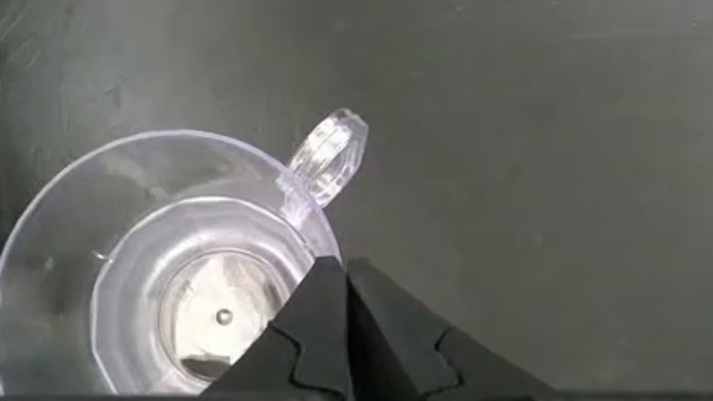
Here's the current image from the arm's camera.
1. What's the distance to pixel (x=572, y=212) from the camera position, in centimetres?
Estimated at 18.8 centimetres.
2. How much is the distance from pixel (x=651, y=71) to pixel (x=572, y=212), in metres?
Roughly 0.060 metres in a straight line.
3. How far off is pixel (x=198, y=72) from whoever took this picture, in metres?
Close to 0.211 metres.
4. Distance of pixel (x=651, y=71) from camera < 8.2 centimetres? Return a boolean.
false
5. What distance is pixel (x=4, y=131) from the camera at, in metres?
0.206 metres, roughly.
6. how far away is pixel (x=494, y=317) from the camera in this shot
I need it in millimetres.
The camera is 178 millimetres from pixel (x=494, y=317).
